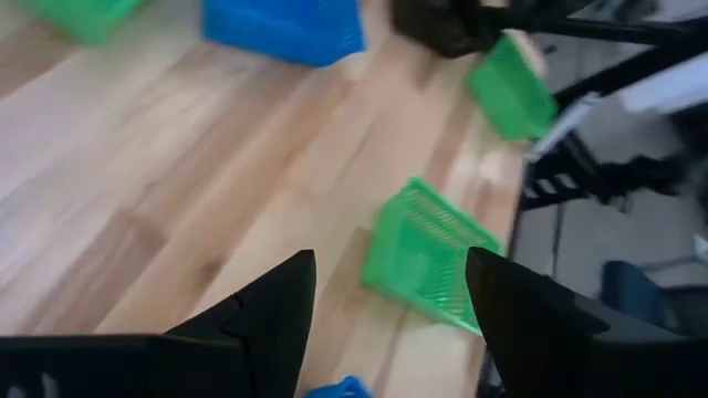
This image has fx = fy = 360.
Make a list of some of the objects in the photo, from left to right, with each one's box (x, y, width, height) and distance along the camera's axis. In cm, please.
blue object: [202, 0, 163, 66], 32.7 cm
green plastic basket: [363, 178, 139, 157], 41.0 cm
green plastic basket: [467, 35, 91, 105], 56.5 cm
blue object: [600, 261, 65, 65], 162.1 cm

